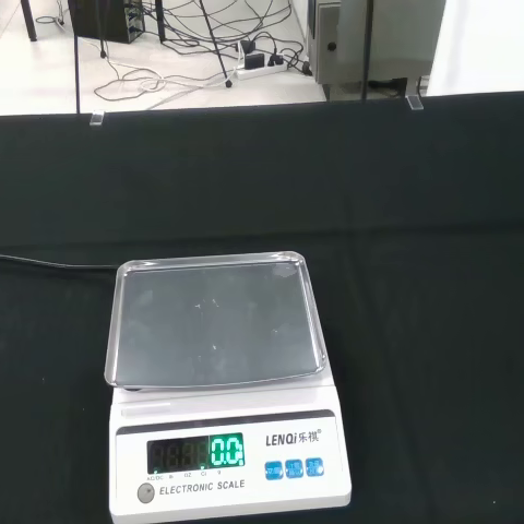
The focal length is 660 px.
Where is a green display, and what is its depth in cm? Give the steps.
Pixel: (210, 452)
Opposite edges: (147, 457), (243, 449)
Apparent size = sqrt((243 - 147)^2 + (457 - 449)^2) = 96 px
Real size: about 7.6 cm
Distance = focal length * real size / apparent size = 660 * 7.6 / 96 = 52.2 cm
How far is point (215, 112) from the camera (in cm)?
103.7
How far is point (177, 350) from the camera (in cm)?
57.2
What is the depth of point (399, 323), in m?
0.689
